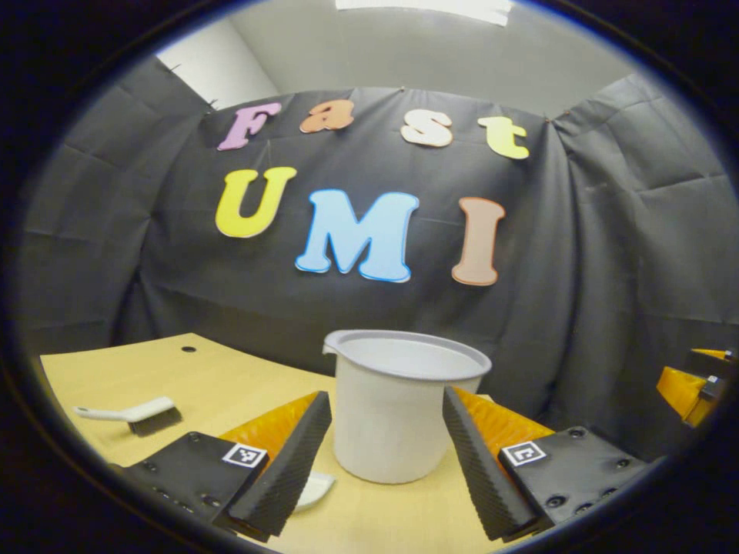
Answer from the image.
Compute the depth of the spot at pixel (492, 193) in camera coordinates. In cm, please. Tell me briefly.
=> From the lens, the spot at pixel (492, 193) is about 83.9 cm away.
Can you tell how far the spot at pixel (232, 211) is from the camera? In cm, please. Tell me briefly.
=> From the viewpoint of this photo, the spot at pixel (232, 211) is 91.7 cm away.
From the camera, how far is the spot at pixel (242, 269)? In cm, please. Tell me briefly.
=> From the viewpoint of this photo, the spot at pixel (242, 269) is 88.6 cm away.
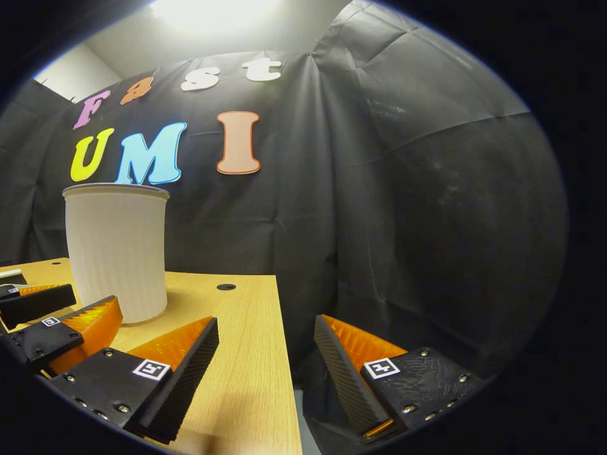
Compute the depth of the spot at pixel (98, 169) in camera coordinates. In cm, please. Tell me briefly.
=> From the lens, the spot at pixel (98, 169) is about 50.8 cm away.
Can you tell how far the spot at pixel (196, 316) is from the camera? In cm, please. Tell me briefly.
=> From the viewpoint of this photo, the spot at pixel (196, 316) is 30.2 cm away.
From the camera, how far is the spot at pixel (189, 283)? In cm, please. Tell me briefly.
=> From the viewpoint of this photo, the spot at pixel (189, 283) is 50.2 cm away.
